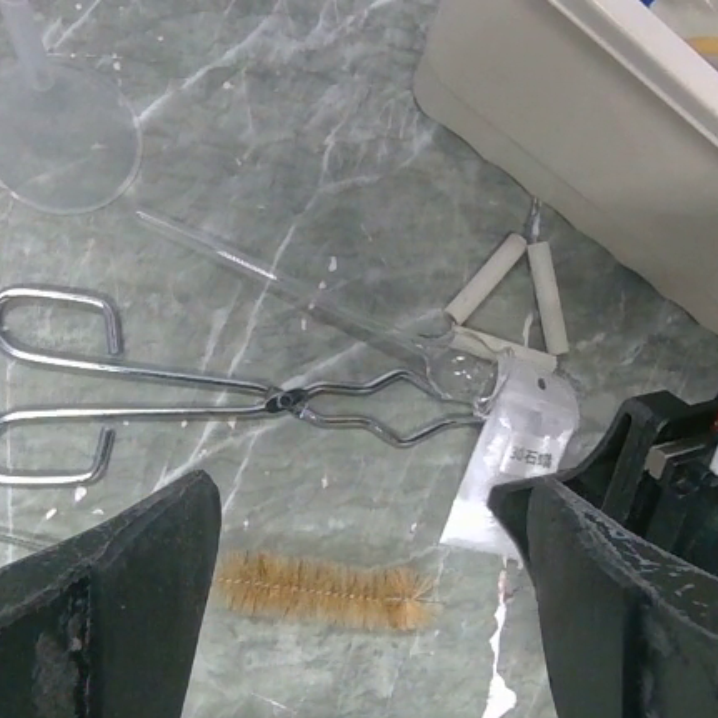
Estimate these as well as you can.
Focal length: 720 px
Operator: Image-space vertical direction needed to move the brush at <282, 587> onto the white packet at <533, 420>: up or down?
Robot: up
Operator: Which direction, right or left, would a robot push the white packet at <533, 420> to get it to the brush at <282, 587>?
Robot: left
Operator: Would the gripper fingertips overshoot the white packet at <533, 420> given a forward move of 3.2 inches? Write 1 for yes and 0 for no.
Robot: 0
